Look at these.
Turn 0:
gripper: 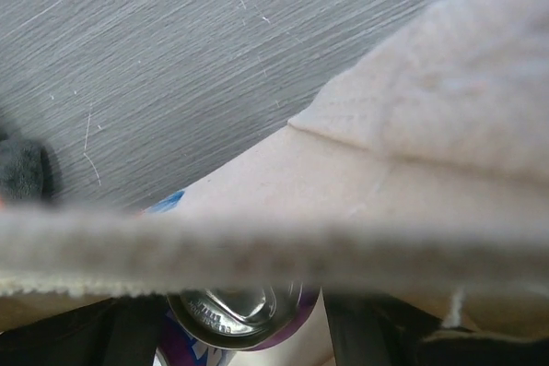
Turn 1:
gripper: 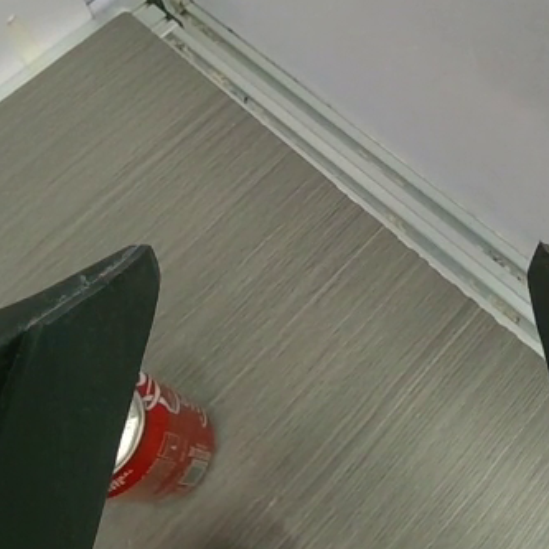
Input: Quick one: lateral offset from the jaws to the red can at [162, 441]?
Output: Left by 9.1cm
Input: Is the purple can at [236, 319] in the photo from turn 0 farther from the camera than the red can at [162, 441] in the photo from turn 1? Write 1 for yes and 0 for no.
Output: 0
